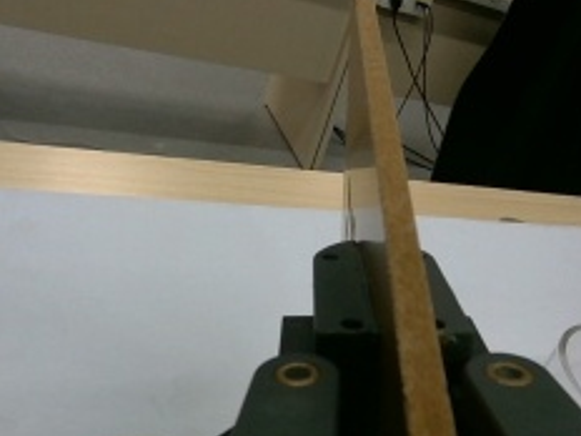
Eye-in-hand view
range to the spot at pixel (133, 139): 1.83 m.
range to the spot at pixel (394, 316): 0.07 m.
range to the spot at pixel (241, 21): 1.59 m.
range to the spot at pixel (474, 236): 0.46 m.
